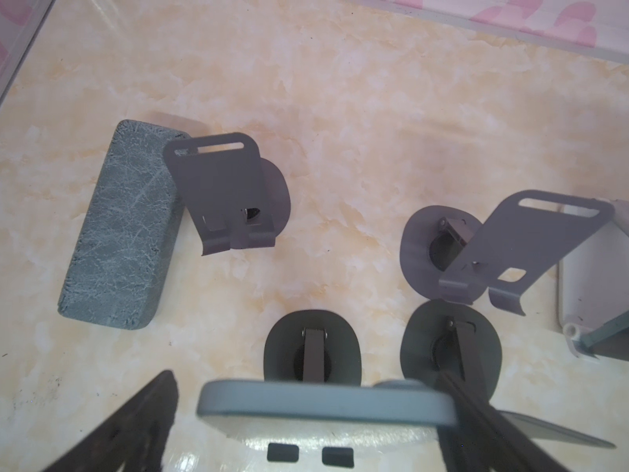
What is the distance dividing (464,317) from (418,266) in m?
0.055

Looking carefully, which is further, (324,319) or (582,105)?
(582,105)

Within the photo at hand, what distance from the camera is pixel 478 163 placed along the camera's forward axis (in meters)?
0.262

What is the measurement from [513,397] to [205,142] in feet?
0.975

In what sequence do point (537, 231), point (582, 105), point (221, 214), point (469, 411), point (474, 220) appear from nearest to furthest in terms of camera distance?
point (469, 411), point (537, 231), point (221, 214), point (474, 220), point (582, 105)

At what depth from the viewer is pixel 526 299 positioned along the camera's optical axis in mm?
239

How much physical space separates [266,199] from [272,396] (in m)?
0.137

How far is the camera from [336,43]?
11.23 inches

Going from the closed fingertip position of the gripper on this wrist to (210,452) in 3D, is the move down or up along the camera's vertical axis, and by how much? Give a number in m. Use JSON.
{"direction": "down", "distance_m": 0.113}

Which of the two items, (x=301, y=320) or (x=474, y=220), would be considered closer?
(x=301, y=320)

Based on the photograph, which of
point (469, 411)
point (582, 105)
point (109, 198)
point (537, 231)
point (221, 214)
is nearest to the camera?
point (469, 411)

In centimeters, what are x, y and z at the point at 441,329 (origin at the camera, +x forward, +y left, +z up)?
(23.1, -10.8, -7.5)

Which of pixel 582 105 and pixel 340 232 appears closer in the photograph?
pixel 340 232

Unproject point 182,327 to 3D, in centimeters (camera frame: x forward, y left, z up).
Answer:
(22.6, 11.5, -7.5)

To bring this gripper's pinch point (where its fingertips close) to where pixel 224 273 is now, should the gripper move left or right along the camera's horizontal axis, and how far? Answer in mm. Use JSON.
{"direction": "left", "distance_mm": 79}

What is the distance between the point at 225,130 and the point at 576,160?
345 millimetres

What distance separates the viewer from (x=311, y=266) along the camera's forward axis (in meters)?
0.239

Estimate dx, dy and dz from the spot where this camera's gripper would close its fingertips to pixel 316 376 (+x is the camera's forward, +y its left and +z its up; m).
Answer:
(0.094, -0.005, -0.044)

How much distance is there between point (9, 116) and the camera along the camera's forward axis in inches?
10.18

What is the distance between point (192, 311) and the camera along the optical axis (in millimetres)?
229

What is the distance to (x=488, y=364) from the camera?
8.94 inches

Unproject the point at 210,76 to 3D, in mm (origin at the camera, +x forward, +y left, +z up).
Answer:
(274, 111, 157)

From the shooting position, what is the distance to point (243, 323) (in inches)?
8.99

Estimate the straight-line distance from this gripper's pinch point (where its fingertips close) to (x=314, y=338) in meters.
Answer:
0.119

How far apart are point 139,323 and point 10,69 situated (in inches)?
14.99

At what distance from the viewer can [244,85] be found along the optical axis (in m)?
0.273

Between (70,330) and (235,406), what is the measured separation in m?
0.253
